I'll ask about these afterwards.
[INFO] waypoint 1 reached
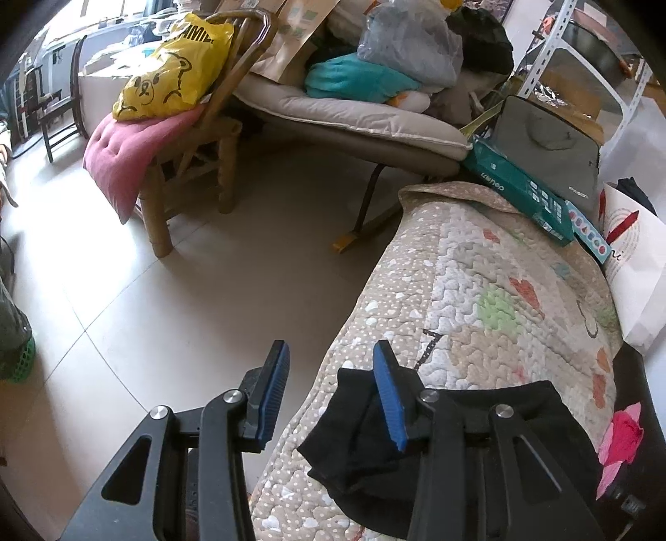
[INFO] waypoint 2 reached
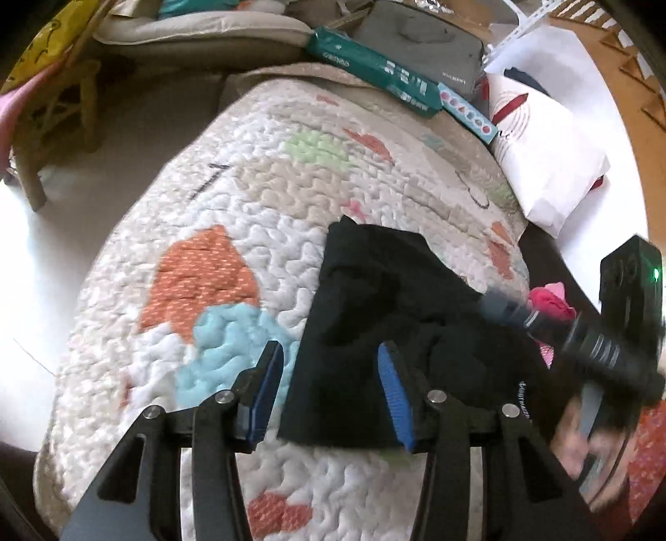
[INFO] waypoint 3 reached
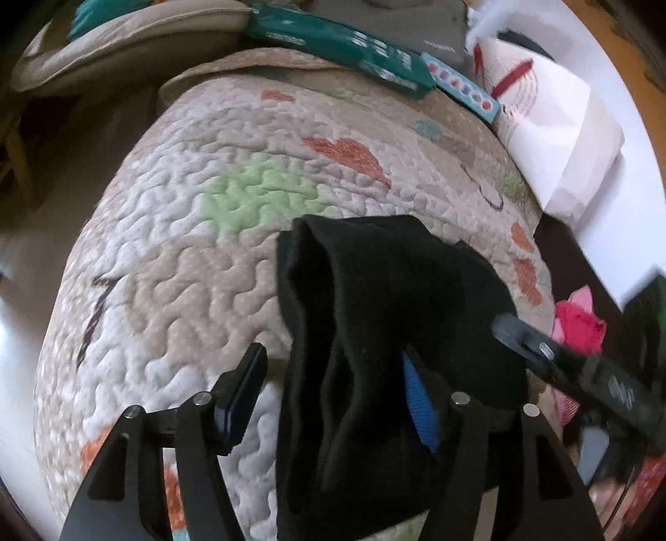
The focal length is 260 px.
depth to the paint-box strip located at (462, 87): 37 cm
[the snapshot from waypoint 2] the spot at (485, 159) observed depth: 53 cm
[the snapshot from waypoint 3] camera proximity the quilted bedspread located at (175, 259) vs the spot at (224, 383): the spot at (224, 383)
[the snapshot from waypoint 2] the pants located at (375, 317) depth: 20 cm
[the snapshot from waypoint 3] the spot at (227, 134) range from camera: 18 cm
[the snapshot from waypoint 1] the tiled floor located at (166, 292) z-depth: 54 cm
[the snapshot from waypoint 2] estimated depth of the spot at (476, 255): 38 cm
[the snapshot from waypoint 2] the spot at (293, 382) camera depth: 16 cm
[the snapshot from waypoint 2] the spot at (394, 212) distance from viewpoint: 31 cm
